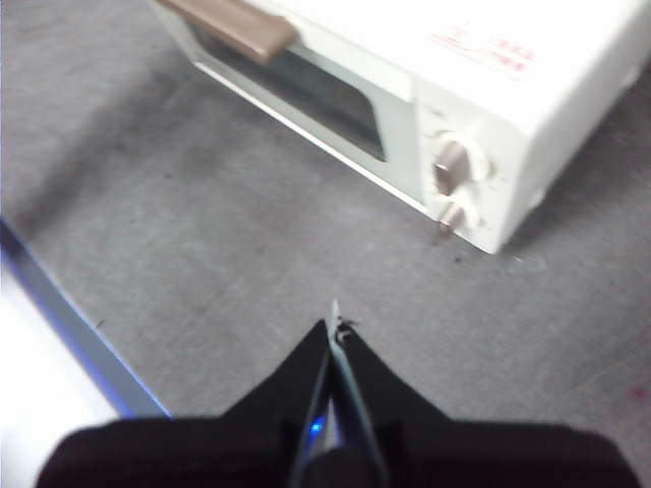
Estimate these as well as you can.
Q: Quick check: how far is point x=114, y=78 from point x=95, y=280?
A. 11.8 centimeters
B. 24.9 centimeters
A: B.
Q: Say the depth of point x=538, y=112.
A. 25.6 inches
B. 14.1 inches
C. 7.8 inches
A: C.
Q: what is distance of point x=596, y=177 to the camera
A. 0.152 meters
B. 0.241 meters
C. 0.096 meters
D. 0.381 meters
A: D.
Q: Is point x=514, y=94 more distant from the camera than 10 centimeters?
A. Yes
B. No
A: A.
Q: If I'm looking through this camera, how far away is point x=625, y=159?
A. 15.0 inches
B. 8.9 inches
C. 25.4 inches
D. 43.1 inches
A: A.
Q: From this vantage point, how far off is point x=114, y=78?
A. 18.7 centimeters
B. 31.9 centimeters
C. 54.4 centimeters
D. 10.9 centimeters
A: C.
